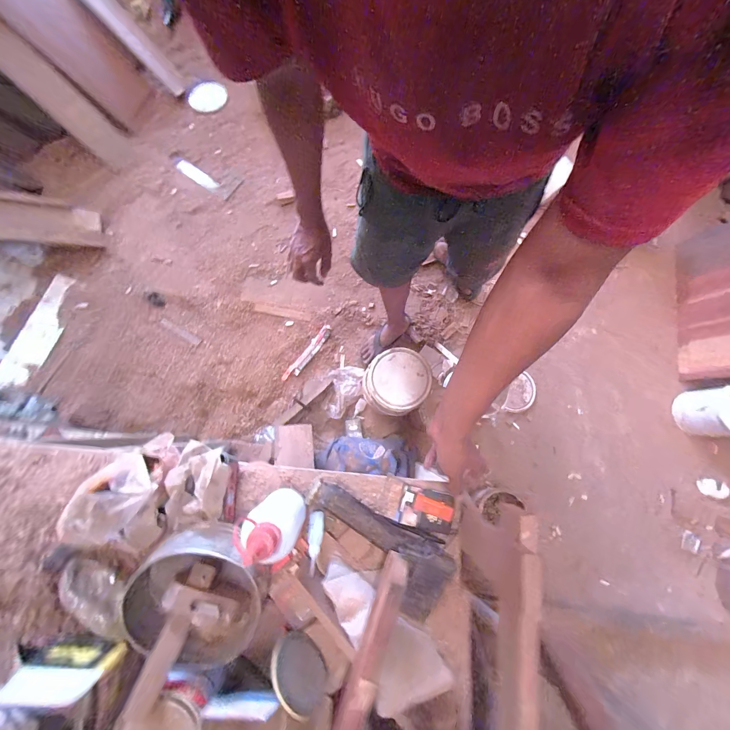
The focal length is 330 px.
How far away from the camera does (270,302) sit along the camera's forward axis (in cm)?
145.8

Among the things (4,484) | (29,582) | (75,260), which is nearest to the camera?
(29,582)

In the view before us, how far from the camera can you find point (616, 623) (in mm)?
1276

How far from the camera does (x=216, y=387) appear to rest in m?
1.321

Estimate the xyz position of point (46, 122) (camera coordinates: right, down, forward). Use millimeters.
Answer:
(-1612, -1230, 1662)

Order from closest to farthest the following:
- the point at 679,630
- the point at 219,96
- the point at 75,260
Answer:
the point at 679,630
the point at 75,260
the point at 219,96

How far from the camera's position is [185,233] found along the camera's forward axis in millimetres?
1566

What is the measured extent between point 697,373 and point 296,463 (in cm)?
167.4

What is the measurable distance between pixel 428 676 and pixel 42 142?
263.2cm

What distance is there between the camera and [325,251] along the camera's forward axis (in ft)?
2.282

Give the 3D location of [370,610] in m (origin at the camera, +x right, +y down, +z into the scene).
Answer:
(0.008, 0.350, 0.468)

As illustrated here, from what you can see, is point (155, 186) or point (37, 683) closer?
point (37, 683)

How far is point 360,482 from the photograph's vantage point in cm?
57.4

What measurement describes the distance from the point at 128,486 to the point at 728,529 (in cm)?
204.0

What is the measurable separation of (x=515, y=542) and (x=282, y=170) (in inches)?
79.79

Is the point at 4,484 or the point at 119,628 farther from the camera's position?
the point at 4,484

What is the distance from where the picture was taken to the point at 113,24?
5.501 ft

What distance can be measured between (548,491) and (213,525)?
53.53 inches

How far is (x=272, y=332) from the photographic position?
1410mm

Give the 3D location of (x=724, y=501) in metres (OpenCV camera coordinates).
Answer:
(1.456, 0.553, 1.330)

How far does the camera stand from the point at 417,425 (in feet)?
3.749

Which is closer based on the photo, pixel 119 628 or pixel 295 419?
pixel 119 628

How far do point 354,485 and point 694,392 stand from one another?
1601mm
